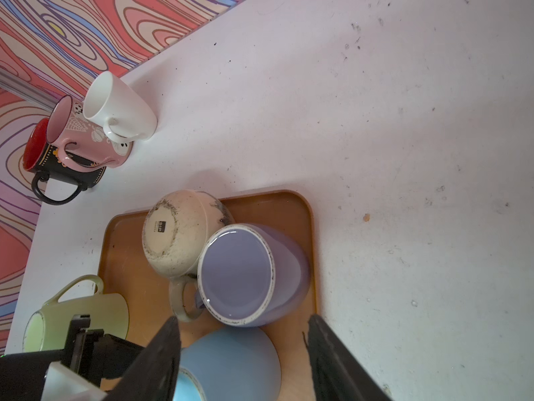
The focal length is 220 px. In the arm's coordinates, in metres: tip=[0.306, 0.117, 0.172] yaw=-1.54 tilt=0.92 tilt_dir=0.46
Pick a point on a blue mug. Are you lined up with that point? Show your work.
Blue mug: at (230, 358)
Spot straight below the gripper: (316, 304)
Error right in the image: about -0.065 m
Error up in the image: about -0.040 m
Image right, in the arm's axes = (cos(yaw), sin(yaw)) = (cos(-1.54), sin(-1.54)) = (0.031, -1.000)
Image up, in the arm's axes = (-sin(yaw), cos(yaw)) = (1.000, 0.031)
Move = error right * image right + error up * image up = -0.065 * (0.031, -1.000) + (-0.040) * (1.000, 0.031) = (-0.042, 0.064) m
Target = tip + move = (0.306, 0.117) + (-0.042, 0.064) = (0.264, 0.181) m
Distance to move = sqrt((-0.042)^2 + 0.064^2) = 0.077 m
Lined up (within 0.02 m)? 0.077 >= 0.02, so no
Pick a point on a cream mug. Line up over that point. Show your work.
Cream mug: at (171, 235)
Spot straight below the gripper: (316, 304)
Error right in the image: about -0.125 m
Error up in the image: about 0.061 m
Image right, in the arm's axes = (cos(yaw), sin(yaw)) = (cos(-1.54), sin(-1.54)) = (0.031, -1.000)
Image up, in the arm's axes = (-sin(yaw), cos(yaw)) = (1.000, 0.031)
Move = error right * image right + error up * image up = -0.125 * (0.031, -1.000) + 0.061 * (1.000, 0.031) = (0.057, 0.127) m
Target = tip + move = (0.306, 0.117) + (0.057, 0.127) = (0.363, 0.244) m
Distance to move = sqrt(0.057^2 + 0.127^2) = 0.139 m
Already lined up (within 0.02 m)? 0.139 >= 0.02, so no
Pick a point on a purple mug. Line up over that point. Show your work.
Purple mug: at (237, 274)
Spot straight below the gripper: (316, 304)
Error right in the image: about -0.046 m
Error up in the image: about 0.024 m
Image right, in the arm's axes = (cos(yaw), sin(yaw)) = (cos(-1.54), sin(-1.54)) = (0.031, -1.000)
Image up, in the arm's axes = (-sin(yaw), cos(yaw)) = (1.000, 0.031)
Move = error right * image right + error up * image up = -0.046 * (0.031, -1.000) + 0.024 * (1.000, 0.031) = (0.023, 0.047) m
Target = tip + move = (0.306, 0.117) + (0.023, 0.047) = (0.329, 0.164) m
Distance to move = sqrt(0.023^2 + 0.047^2) = 0.052 m
Already lined up (within 0.02 m)? 0.052 >= 0.02, so no
